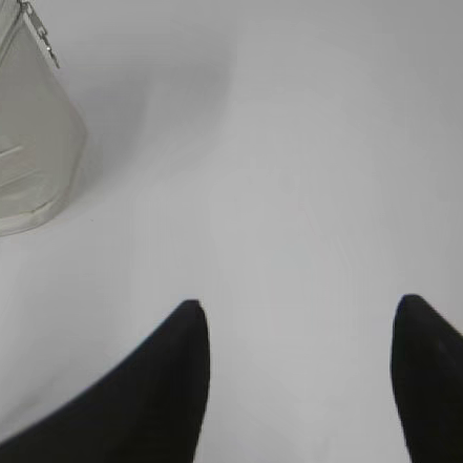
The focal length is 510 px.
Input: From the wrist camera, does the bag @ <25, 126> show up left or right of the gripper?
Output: left
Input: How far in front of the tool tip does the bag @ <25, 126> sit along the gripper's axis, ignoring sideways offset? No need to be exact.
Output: 0.30 m
